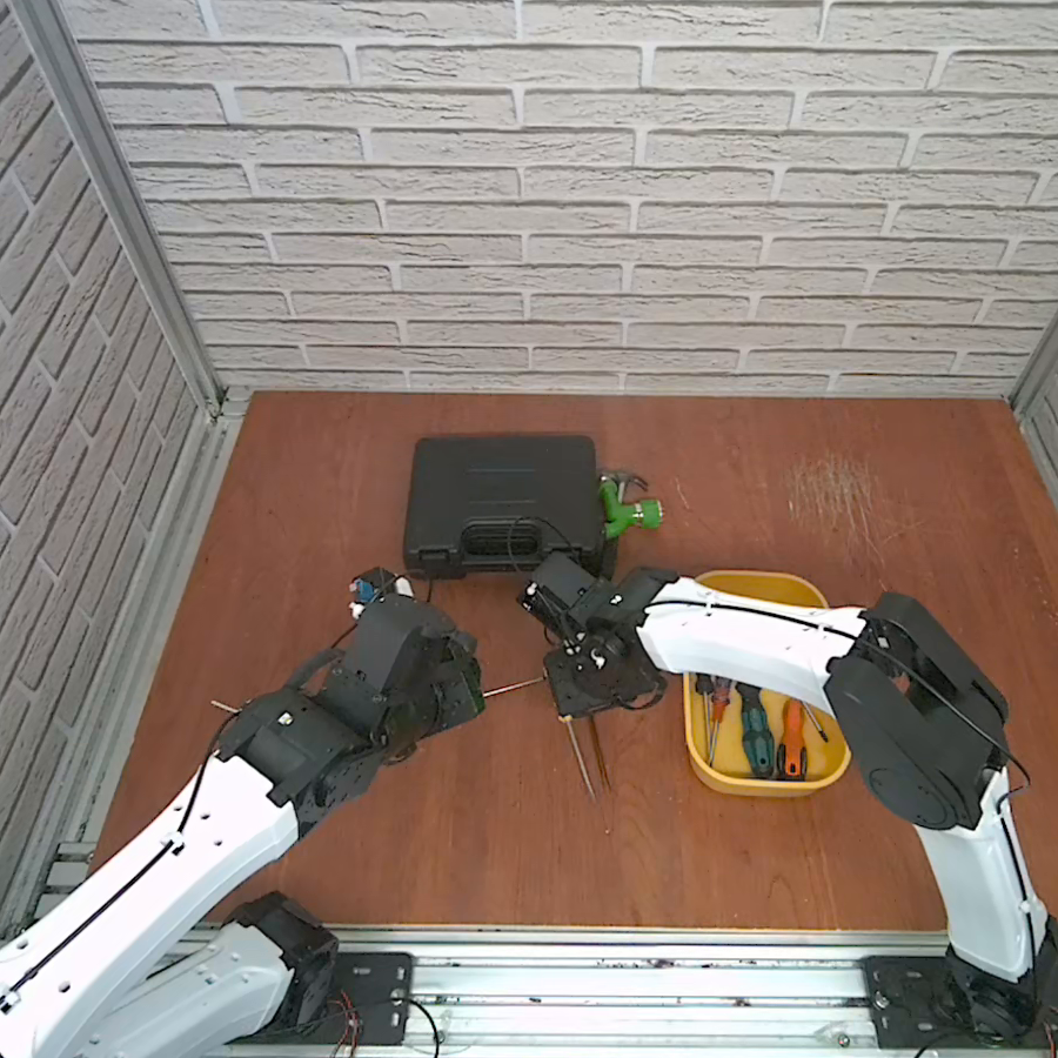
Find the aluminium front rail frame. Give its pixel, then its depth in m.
(624, 1026), 0.746 m
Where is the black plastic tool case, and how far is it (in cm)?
(482, 507), 102.3 cm
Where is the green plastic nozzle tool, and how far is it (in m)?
(647, 515), 1.063 m
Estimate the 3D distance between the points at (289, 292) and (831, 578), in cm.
79.7
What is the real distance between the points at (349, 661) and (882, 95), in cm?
80.8
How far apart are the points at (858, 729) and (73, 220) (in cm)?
94.1
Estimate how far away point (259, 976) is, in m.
0.614
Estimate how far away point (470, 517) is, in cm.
102.2
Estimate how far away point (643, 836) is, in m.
0.851
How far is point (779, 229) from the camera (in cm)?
106.2
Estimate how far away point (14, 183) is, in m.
0.835
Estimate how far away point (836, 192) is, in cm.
102.3
